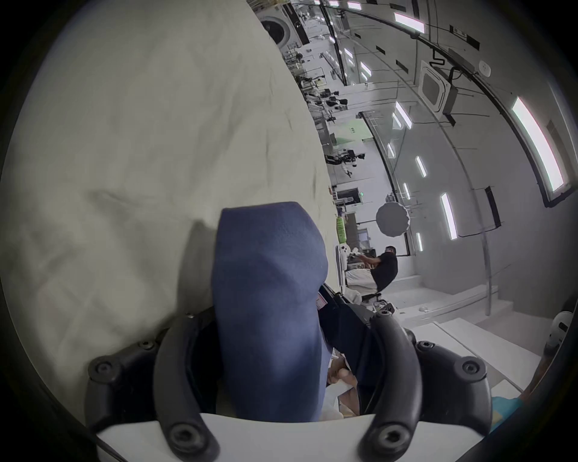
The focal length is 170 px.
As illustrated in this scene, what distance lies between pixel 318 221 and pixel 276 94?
316 millimetres

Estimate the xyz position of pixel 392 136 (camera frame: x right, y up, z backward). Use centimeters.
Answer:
(620.8, 574.5, -800.3)

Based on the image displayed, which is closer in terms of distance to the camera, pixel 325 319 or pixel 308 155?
pixel 325 319

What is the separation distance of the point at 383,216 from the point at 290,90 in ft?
12.67

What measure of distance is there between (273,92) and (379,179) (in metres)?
10.68

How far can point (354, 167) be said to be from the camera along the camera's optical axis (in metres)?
4.28

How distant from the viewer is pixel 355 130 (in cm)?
479.1

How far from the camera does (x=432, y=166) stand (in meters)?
5.62

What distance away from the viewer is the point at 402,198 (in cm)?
865.7

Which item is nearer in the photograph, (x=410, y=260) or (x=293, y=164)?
(x=293, y=164)

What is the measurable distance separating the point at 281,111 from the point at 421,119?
8.67m

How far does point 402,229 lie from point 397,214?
0.38 m

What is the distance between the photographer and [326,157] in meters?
4.29

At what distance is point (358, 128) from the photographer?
479.3 cm

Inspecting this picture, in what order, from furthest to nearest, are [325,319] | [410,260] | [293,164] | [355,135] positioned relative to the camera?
[410,260]
[355,135]
[293,164]
[325,319]

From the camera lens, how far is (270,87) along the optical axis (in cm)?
24.2

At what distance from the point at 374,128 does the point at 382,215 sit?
30.605 ft

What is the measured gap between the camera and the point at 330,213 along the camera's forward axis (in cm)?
74.0

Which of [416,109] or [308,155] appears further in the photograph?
[416,109]

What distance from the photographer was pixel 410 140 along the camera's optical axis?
6.66 meters

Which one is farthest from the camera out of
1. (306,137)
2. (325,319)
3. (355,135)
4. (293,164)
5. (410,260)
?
(410,260)

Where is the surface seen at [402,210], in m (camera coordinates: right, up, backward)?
(2.583, 0.488, -3.332)

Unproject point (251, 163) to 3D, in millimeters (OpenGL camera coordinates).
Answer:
(-40, 70, -165)
